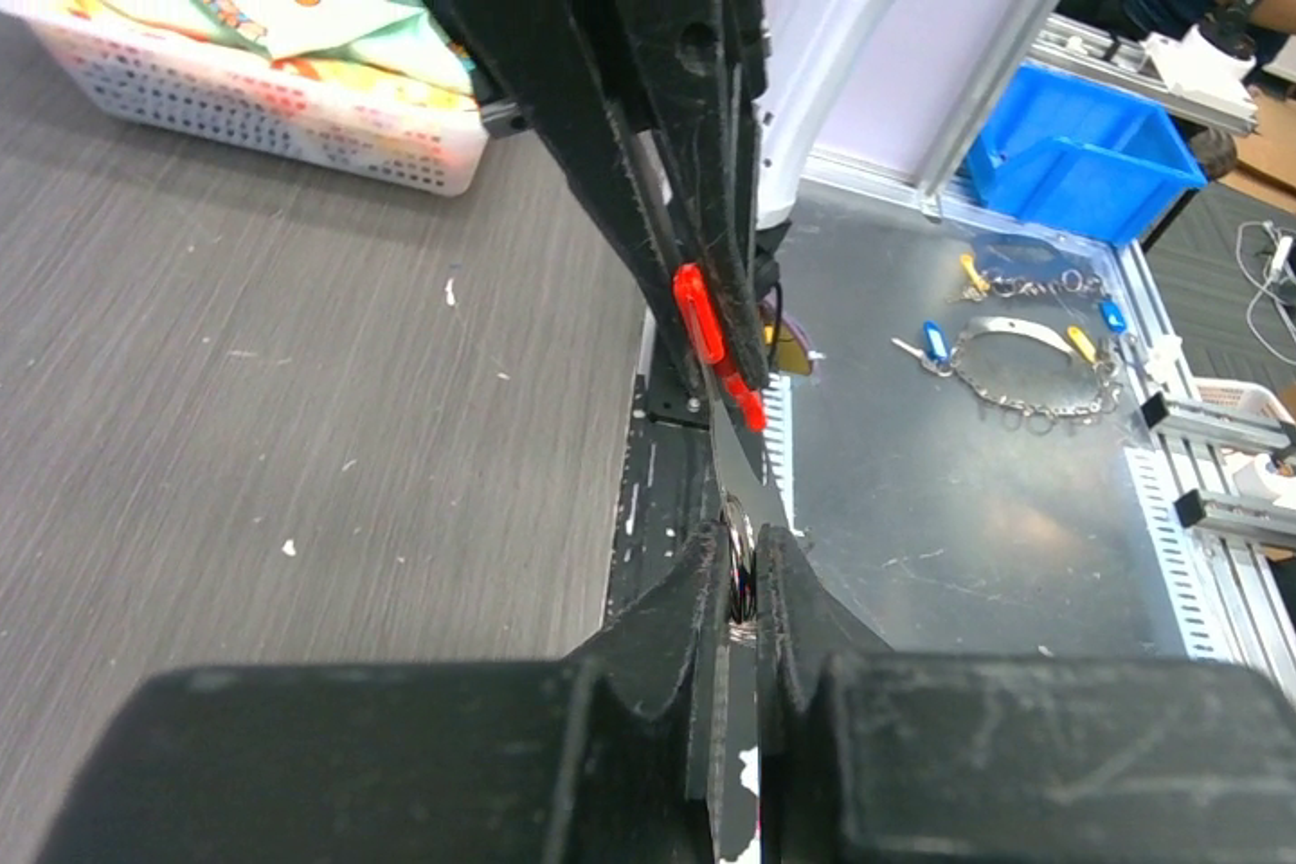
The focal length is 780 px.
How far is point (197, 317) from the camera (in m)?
0.527
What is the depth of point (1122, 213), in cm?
89.5
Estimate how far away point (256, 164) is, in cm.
61.7
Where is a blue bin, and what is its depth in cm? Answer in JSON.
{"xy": [1082, 162], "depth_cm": 83.4}
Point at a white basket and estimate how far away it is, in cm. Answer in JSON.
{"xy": [197, 89], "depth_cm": 56.0}
